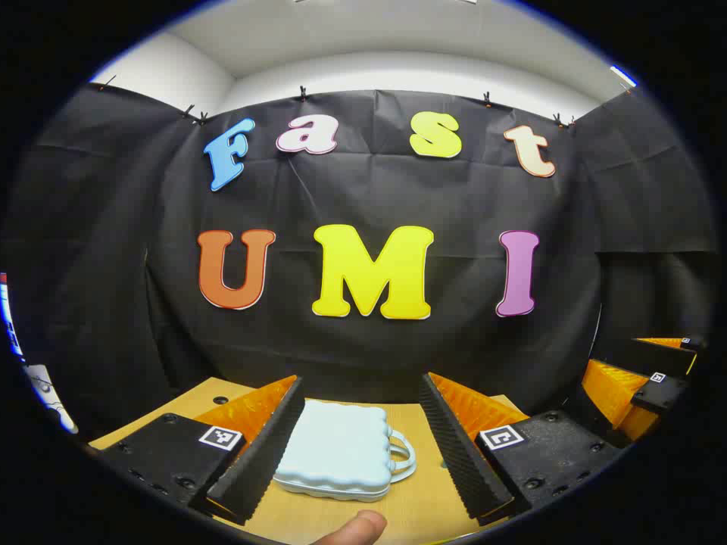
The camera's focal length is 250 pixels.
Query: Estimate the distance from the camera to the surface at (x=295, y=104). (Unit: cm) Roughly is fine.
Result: 74 centimeters
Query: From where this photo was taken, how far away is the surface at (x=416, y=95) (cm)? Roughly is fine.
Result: 71 centimeters
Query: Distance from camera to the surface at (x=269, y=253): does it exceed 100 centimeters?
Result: no
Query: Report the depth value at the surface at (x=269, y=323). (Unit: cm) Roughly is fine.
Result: 71 centimeters
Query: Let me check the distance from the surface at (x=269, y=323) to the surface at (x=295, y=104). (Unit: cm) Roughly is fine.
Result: 97 centimeters
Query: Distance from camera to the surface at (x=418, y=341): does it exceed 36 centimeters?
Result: yes
